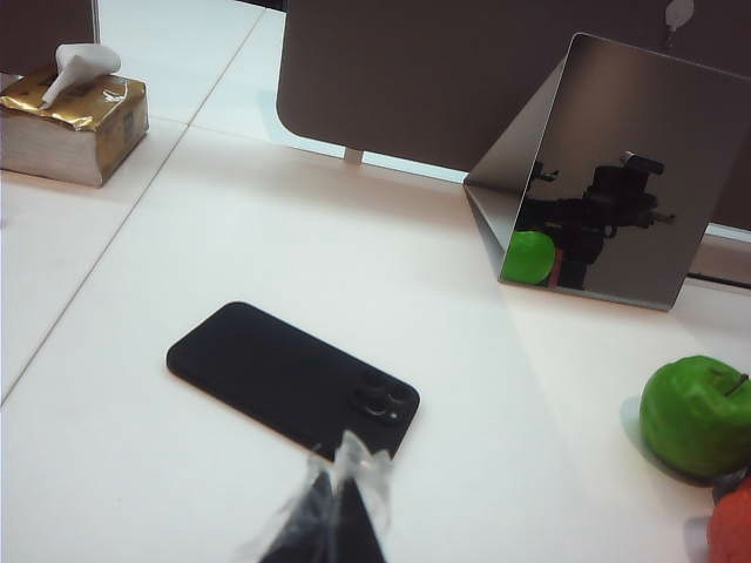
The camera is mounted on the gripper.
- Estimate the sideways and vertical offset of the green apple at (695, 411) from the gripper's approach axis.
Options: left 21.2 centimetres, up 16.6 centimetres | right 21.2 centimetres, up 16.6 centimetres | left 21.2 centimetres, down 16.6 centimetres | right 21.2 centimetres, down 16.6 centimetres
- right 21.2 centimetres, down 16.6 centimetres
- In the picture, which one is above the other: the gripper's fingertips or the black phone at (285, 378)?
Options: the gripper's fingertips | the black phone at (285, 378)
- the black phone at (285, 378)
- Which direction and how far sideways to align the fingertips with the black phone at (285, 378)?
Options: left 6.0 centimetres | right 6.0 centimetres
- left 6.0 centimetres
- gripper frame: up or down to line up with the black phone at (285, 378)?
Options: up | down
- down
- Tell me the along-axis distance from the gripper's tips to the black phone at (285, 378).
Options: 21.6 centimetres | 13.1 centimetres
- 21.6 centimetres
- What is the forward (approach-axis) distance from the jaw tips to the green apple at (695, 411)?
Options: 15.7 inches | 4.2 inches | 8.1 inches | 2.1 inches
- 8.1 inches
